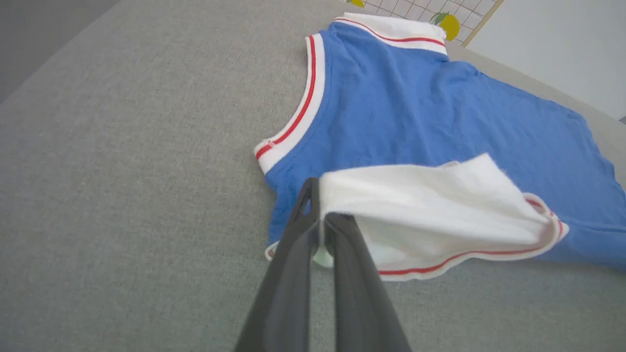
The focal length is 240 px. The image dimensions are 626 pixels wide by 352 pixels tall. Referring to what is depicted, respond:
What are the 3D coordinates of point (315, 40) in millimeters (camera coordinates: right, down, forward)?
(3, -141, 264)

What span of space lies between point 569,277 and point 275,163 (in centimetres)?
30.6

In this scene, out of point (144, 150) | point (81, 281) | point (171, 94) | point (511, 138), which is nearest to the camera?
point (81, 281)

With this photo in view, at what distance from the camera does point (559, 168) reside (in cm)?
28.0

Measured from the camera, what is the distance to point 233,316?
0.15 metres

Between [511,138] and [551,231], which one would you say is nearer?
[551,231]

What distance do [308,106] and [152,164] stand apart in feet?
0.45

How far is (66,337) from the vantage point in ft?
0.41

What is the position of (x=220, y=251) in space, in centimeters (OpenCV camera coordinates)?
(-6.3, 5.8, 16.2)

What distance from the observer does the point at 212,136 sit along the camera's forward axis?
0.19 metres

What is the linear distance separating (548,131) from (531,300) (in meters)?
0.24

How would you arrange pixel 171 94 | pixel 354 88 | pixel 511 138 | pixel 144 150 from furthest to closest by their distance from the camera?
pixel 511 138 > pixel 354 88 > pixel 171 94 > pixel 144 150

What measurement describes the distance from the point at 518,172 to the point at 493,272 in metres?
0.12

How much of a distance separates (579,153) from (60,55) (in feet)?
2.03

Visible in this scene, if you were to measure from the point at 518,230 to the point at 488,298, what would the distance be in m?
0.13

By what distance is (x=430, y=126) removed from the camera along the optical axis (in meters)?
0.25

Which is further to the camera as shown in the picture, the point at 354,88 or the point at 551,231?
the point at 354,88

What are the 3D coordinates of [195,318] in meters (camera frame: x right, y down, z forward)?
(-0.073, 0.095, 0.145)

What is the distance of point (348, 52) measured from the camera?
0.28m

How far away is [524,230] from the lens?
10.7 cm

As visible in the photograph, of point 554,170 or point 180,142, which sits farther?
point 554,170

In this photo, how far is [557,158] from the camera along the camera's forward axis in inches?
11.37

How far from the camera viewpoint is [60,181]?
0.16 m
